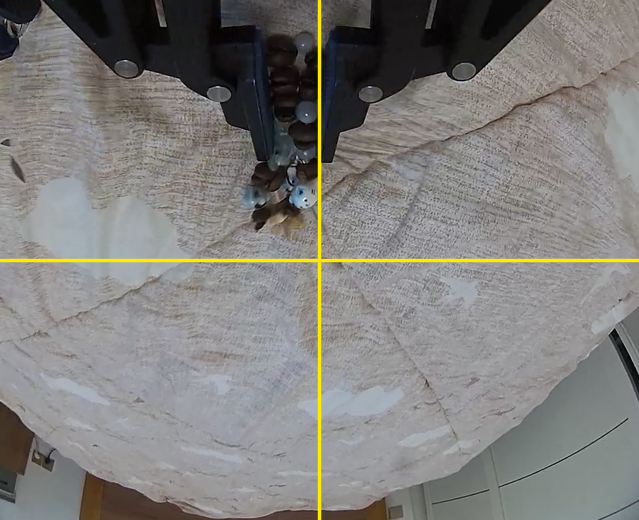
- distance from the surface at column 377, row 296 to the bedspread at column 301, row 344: 6.0 cm.
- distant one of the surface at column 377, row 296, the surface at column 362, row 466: The surface at column 362, row 466.
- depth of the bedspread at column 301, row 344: 19.4 cm.
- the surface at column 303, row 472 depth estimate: 55.4 cm.
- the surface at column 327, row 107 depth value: 8.2 cm.
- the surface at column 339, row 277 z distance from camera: 15.9 cm.
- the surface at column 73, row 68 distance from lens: 7.4 cm.
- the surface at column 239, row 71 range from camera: 6.5 cm.
